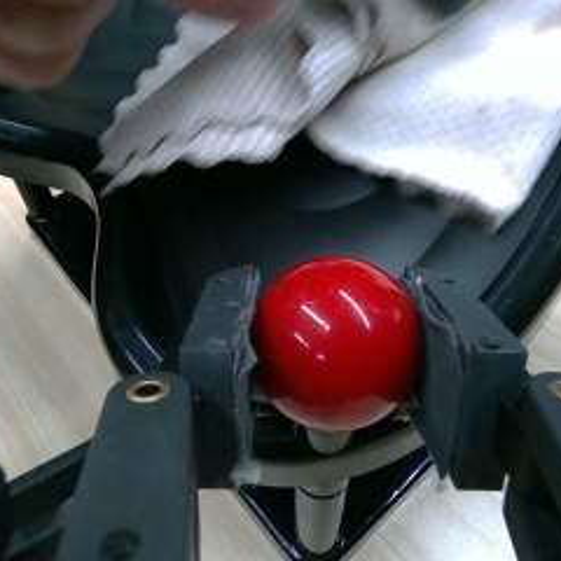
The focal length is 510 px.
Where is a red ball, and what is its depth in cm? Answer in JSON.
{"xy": [337, 337], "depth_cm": 8.7}
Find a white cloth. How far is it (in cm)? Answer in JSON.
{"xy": [438, 99], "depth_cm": 14.4}
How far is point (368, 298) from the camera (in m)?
0.090
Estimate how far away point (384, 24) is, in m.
0.127
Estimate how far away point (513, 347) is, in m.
0.075
